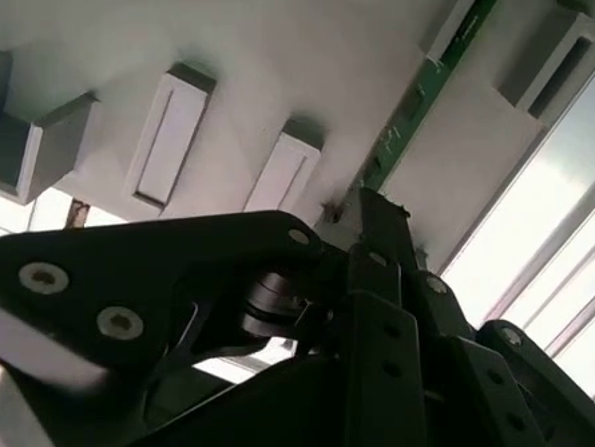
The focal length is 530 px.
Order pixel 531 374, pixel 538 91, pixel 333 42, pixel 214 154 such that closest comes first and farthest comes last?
pixel 531 374
pixel 538 91
pixel 333 42
pixel 214 154

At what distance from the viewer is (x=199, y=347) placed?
10.4cm

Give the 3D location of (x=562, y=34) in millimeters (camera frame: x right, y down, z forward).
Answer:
(86, -62, 168)

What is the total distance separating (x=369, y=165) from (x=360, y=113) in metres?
0.021

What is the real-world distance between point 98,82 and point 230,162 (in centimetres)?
5.9

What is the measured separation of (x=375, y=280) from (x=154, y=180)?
13.2 centimetres

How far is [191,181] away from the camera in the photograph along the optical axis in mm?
230

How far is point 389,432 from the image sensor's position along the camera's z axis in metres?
0.070

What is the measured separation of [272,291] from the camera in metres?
0.112

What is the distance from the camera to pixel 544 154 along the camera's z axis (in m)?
0.215

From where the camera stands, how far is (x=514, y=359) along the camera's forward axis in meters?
0.112

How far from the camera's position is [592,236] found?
0.754ft

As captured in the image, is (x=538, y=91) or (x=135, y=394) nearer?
(x=135, y=394)

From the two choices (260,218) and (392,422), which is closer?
(392,422)

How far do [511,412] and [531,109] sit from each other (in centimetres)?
13.2

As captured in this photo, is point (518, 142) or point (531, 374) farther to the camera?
point (518, 142)

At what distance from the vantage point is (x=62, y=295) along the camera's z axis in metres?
0.076

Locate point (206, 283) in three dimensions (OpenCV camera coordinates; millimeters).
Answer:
(-17, 11, 99)

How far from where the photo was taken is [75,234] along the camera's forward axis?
0.088 m

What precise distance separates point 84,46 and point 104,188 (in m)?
0.058

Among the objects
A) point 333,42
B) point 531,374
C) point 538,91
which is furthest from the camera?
point 333,42

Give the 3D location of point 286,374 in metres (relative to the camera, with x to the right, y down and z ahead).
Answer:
(-0.002, 0.024, 0.084)

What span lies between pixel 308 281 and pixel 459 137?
0.124 meters
